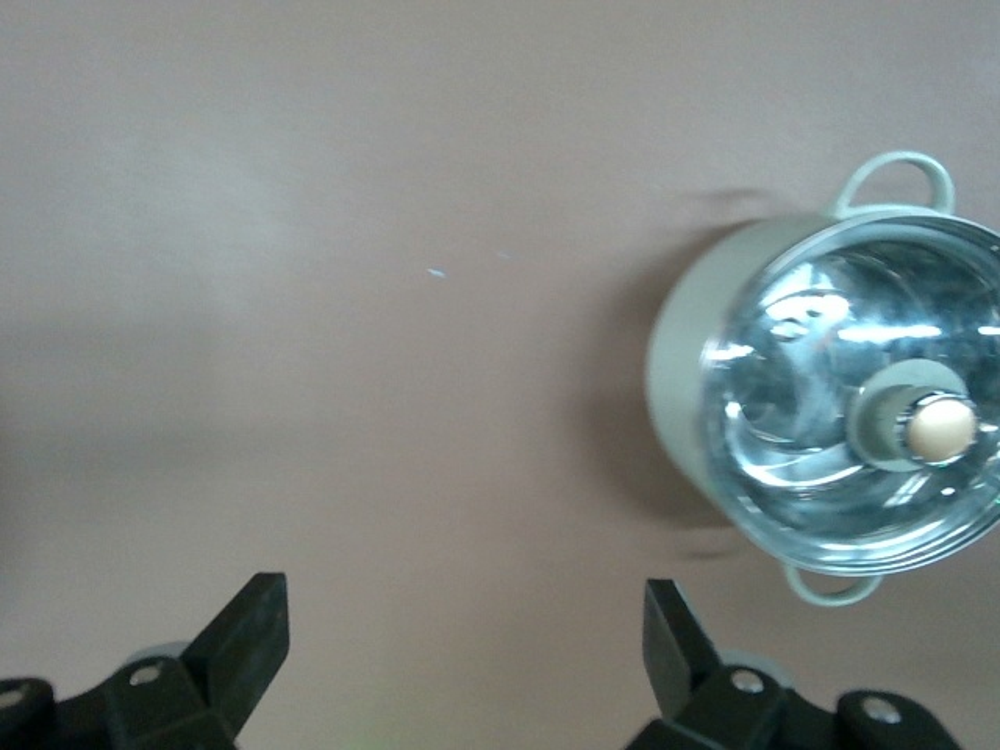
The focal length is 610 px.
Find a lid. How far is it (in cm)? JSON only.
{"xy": [852, 366], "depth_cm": 39.3}
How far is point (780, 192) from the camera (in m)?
0.49
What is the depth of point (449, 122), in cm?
47.3
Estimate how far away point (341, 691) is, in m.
0.58
